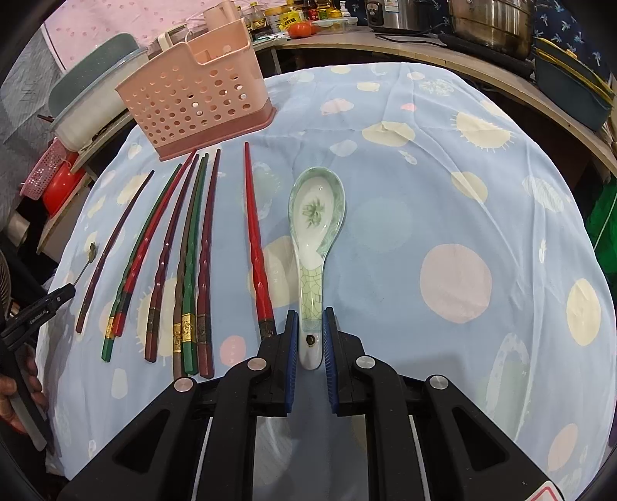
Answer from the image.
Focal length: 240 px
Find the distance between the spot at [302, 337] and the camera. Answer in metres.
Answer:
Depth: 0.122 metres.
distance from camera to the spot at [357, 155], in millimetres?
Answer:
Maybe 185 millimetres.
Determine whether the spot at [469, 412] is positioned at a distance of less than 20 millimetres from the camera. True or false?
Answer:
false
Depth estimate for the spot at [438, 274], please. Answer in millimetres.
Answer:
Roughly 124 millimetres.
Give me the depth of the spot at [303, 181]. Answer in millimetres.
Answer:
Maybe 172 millimetres.
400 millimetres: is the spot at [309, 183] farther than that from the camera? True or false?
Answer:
false
